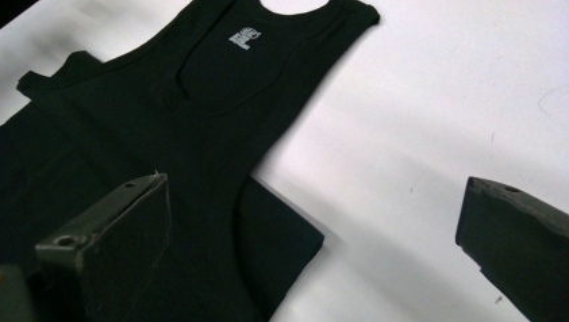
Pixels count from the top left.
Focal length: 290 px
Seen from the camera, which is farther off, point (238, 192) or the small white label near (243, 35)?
The small white label near (243, 35).
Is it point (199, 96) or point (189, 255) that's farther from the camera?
Point (199, 96).
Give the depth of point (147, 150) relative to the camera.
24.3 centimetres.
